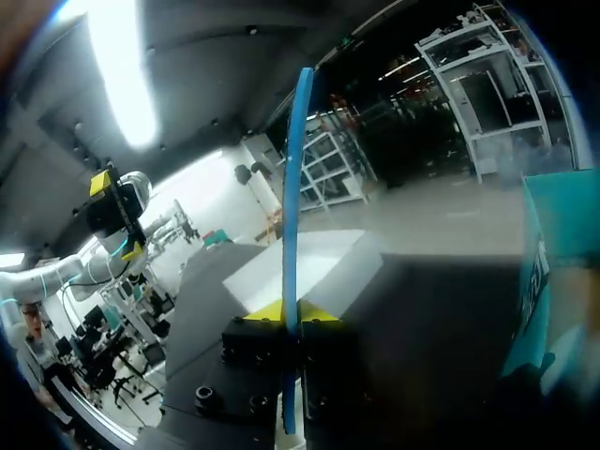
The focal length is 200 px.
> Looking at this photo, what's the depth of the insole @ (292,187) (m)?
around 0.09 m
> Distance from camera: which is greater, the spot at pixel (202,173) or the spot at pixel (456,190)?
the spot at pixel (202,173)
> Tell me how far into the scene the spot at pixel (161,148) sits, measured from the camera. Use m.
around 3.66 m
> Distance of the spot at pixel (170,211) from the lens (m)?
around 1.39 m
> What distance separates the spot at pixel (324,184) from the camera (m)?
around 4.45 m
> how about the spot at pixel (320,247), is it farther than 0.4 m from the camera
yes
